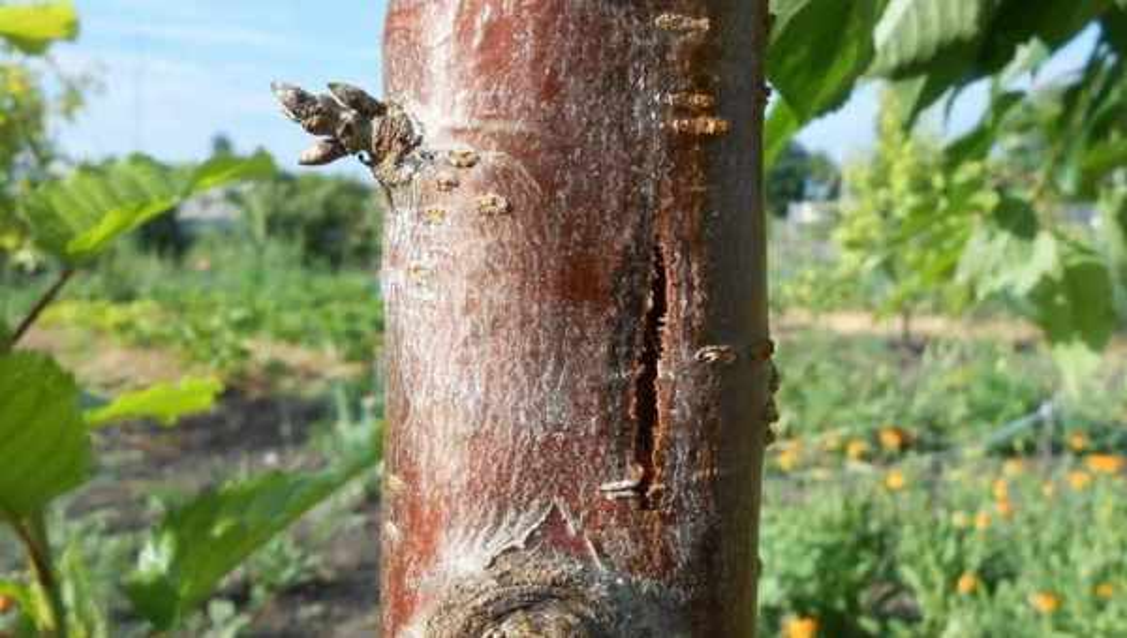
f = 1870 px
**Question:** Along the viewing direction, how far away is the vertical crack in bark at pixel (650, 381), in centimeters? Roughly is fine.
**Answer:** about 30 cm

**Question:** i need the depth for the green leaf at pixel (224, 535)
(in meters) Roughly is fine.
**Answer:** about 0.45 m

